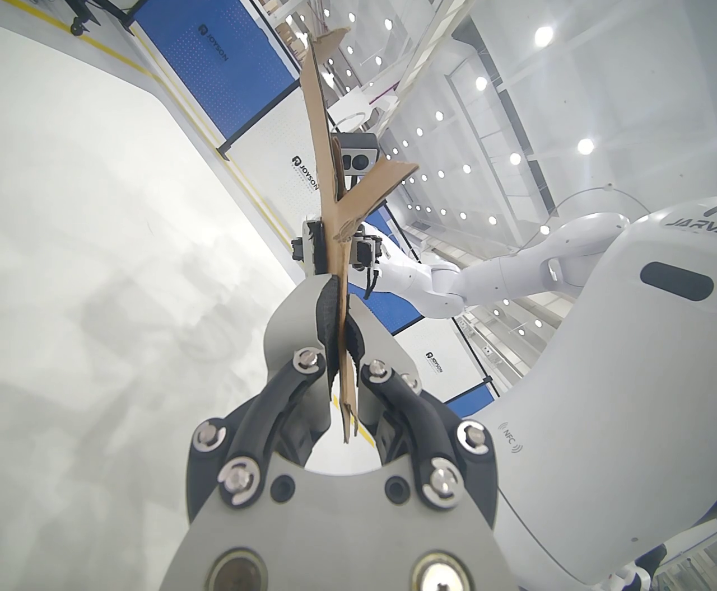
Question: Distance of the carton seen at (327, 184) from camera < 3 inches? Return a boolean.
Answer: false

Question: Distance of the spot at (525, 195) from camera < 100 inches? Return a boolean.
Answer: false

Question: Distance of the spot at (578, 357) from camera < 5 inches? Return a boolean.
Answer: false

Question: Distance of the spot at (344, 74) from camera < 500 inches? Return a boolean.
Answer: true

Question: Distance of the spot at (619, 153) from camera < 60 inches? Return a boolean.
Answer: false

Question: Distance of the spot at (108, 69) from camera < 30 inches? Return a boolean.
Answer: false

